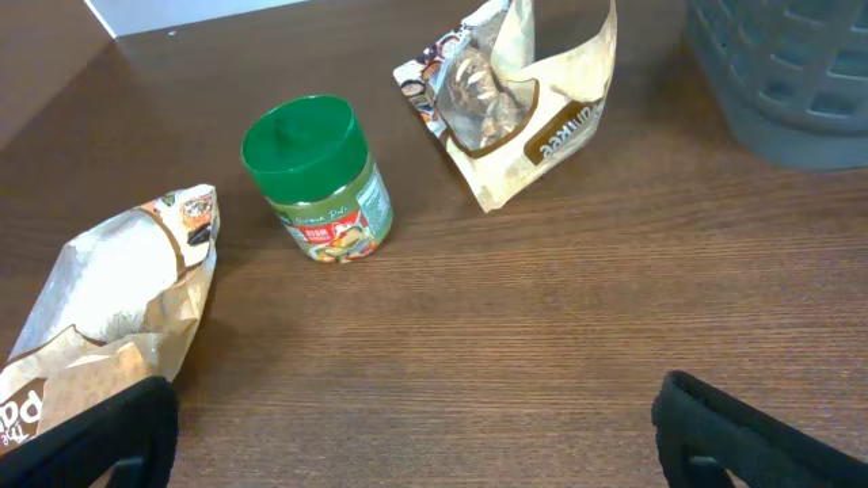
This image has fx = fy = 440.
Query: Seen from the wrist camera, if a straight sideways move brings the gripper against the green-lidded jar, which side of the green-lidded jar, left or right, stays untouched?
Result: Left.
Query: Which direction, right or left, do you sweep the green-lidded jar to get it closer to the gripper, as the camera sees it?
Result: Right.
